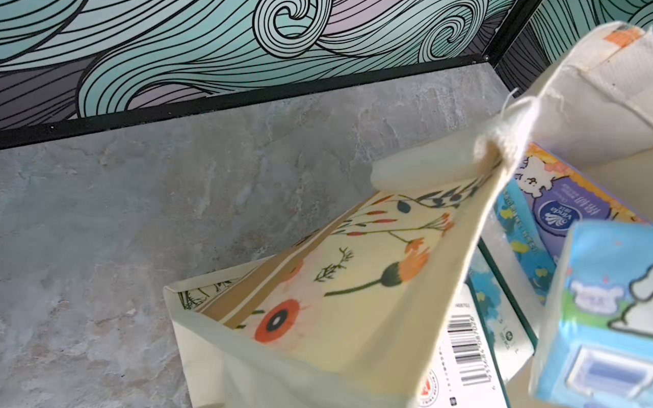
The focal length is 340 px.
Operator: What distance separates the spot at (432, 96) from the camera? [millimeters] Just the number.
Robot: 613
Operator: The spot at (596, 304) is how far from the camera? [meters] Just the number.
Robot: 0.113
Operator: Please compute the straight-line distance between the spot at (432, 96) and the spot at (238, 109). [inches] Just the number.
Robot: 13.0
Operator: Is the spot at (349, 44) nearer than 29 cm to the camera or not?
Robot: no
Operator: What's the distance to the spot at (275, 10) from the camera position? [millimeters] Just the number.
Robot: 495
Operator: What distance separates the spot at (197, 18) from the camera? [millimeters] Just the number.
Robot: 461
